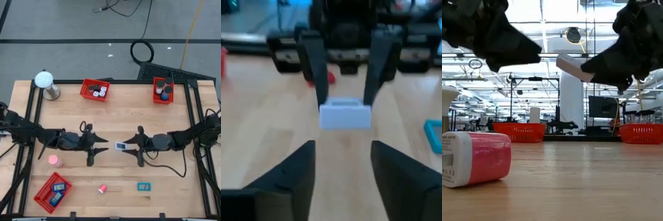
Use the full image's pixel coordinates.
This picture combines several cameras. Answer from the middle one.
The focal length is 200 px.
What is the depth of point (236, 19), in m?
3.75
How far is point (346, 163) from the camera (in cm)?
28.2
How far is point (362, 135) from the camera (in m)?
0.33
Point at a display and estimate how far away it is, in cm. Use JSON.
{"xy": [346, 115], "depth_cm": 13.2}
